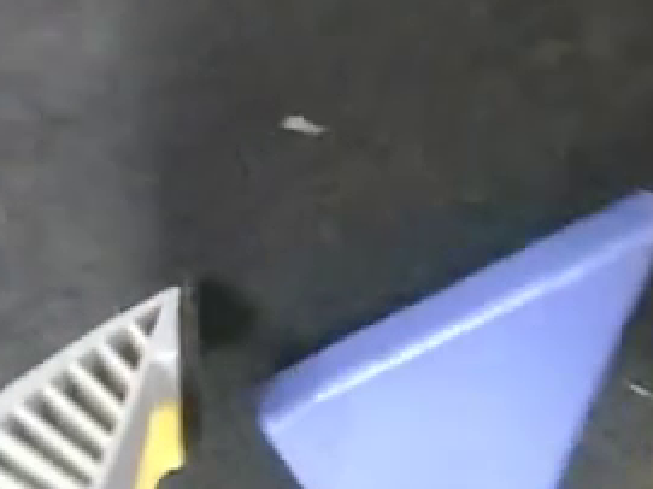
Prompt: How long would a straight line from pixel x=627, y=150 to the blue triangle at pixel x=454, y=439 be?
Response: 3.6 centimeters

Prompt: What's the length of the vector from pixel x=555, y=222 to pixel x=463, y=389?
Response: 2.0 centimeters

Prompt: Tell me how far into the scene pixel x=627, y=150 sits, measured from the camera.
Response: 11.4 centimeters

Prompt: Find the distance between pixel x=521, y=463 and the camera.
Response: 12.4 centimeters

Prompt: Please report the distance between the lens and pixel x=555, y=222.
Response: 11.7 centimeters

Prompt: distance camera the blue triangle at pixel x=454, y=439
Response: 12.2 centimeters

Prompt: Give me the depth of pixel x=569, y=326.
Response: 11.7 centimeters

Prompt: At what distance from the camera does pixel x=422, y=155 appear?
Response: 11.3 centimeters

